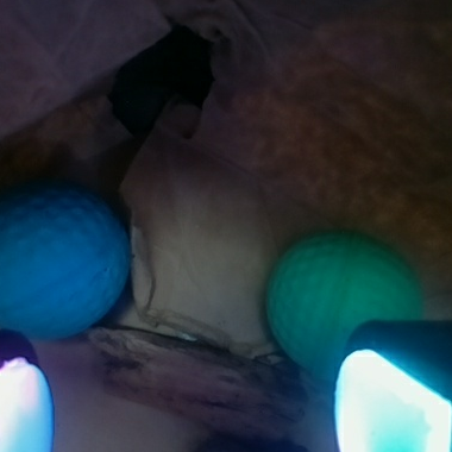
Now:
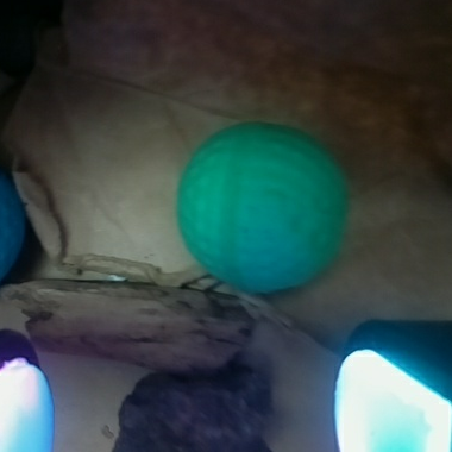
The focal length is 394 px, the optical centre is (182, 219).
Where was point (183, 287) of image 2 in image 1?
[255, 360]
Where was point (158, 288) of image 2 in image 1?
[235, 357]
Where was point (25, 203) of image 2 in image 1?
[133, 256]
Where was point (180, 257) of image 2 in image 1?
[249, 329]
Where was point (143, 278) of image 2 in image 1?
[215, 343]
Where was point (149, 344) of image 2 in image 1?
[221, 409]
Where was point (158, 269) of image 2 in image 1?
[228, 336]
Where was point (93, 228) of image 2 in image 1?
[178, 287]
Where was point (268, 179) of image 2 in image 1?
[370, 288]
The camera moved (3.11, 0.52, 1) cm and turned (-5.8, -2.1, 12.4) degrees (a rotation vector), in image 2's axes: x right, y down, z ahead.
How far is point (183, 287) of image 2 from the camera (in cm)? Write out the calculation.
In image 1: (255, 360)
Lens distortion: small
Corrected for the turn = (255, 360) rotated by (5.8, 2.1, -12.4) degrees = (292, 298)
Parallax in x = 292 - 183 = 109 px
Pixels from centre = 292 - 182 = 110 px
Depth = (focal length * move right - pixels from centre * move ahead) / parallax = (394 * 3.11 - 110 * 1) / 109 = (1225.34 - 110) / 109 = 1115.34 / 109 = 10.2 cm
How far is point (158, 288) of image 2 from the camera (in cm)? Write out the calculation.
In image 1: (235, 357)
Lens distortion: small
Corrected for the turn = (235, 357) rotated by (5.8, 2.1, -12.4) degrees = (272, 299)
Parallax in x = 272 - 158 = 114 px
Pixels from centre = 272 - 182 = 90 px
Depth = (focal length * move right - pixels from centre * move ahead) / parallax = (394 * 3.11 - 90 * 1) / 114 = (1225.34 - 90) / 114 = 1135.34 / 114 = 10.0 cm
